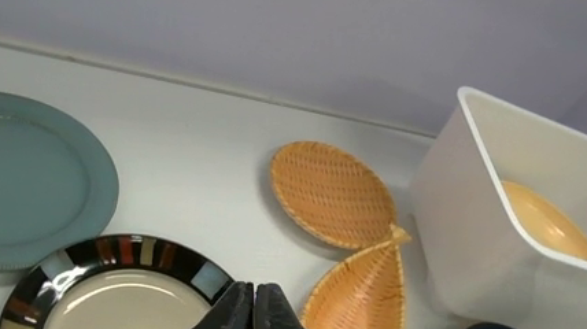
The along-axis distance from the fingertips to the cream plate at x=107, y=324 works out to 14 centimetres.
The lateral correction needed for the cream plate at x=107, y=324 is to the left.
